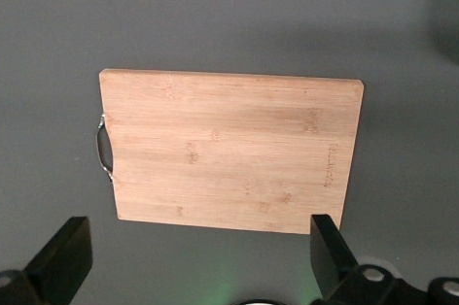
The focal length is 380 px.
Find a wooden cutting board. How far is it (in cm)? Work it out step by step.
Position in the image: (232, 152)
Opposite edges: (110, 147), (352, 158)
Size in pixels = √((352 − 110)² + (158 − 147)²) = 242 px
Real size ≈ 32.7 cm
Depth = focal length × real size ÷ size in pixels = 380 × 32.7 ÷ 242 = 51.3 cm
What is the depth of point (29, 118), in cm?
52.8
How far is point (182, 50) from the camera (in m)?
0.470
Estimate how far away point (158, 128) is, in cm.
50.0
